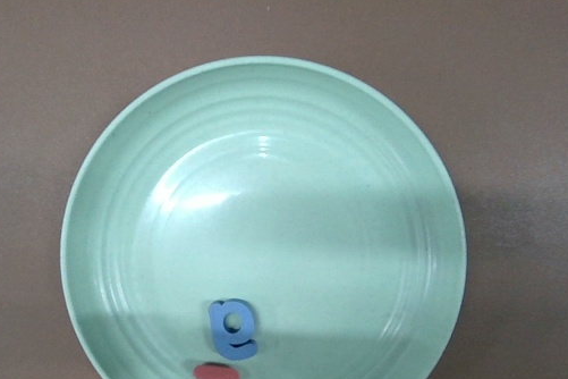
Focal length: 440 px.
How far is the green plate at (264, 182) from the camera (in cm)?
21.7
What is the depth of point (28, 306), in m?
0.257
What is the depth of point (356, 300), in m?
0.234
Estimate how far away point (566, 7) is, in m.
0.212
